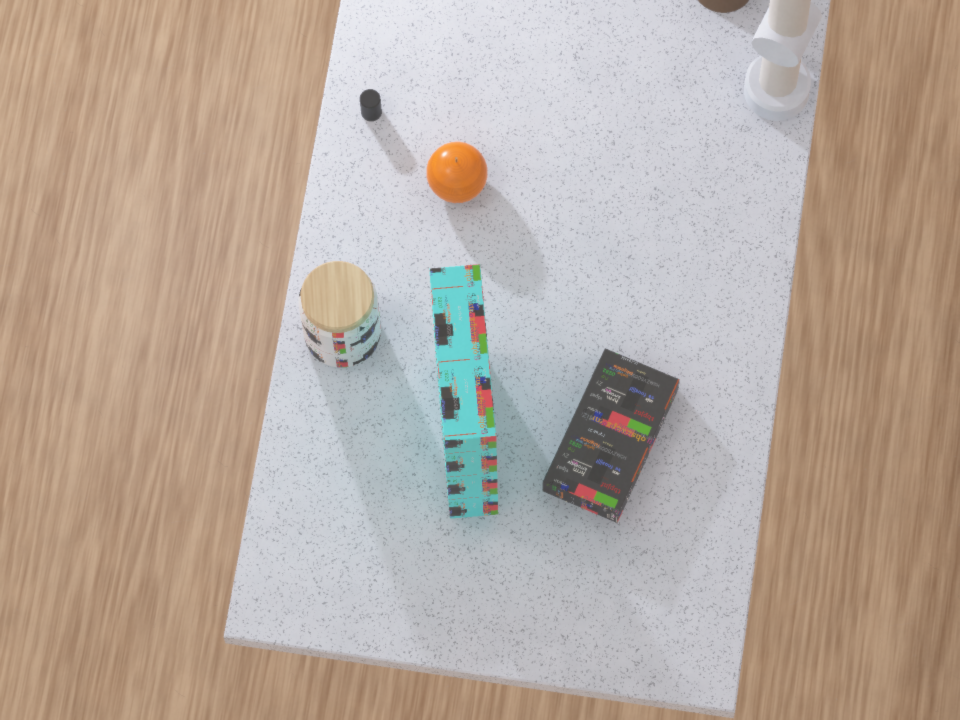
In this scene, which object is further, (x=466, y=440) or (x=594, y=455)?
(x=594, y=455)

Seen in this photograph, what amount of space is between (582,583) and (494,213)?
44.4 centimetres

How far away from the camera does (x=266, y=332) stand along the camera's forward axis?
492.7 centimetres

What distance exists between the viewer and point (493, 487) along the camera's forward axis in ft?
12.410

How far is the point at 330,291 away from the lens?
3.836 metres

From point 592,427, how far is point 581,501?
0.272ft

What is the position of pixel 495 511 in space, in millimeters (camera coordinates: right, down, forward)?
(17, 165, 3866)

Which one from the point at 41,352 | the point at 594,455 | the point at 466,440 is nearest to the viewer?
the point at 466,440

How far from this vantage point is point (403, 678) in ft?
15.619

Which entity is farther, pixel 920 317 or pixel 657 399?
pixel 920 317

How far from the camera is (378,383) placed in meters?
3.931

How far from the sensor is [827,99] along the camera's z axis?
5.034 m

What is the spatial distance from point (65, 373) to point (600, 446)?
1.264 meters

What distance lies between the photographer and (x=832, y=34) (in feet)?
16.625

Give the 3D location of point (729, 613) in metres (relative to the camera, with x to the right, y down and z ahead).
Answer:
(0.271, 0.275, 3.838)

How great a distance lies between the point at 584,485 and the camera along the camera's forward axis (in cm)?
385.1

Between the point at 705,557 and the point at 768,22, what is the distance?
0.587 m
